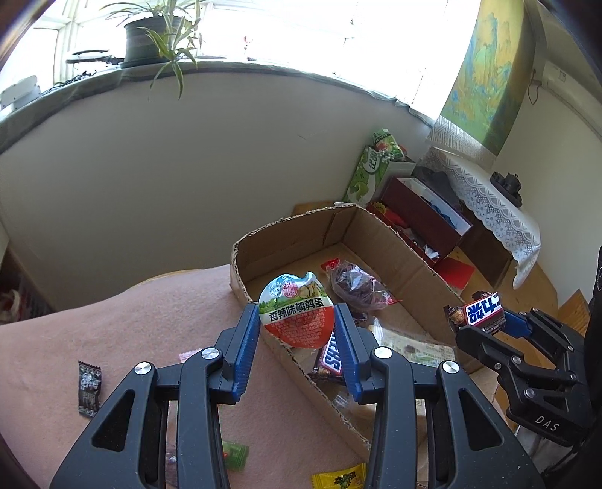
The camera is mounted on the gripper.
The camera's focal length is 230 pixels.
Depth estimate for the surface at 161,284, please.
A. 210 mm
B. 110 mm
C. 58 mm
A
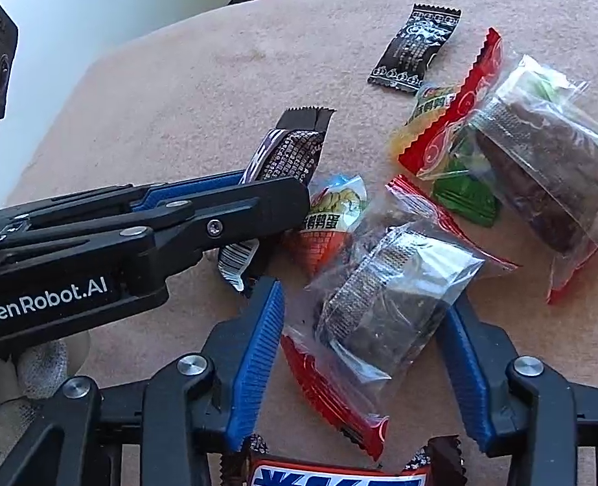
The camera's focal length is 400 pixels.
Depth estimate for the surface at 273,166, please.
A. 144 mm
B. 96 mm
A
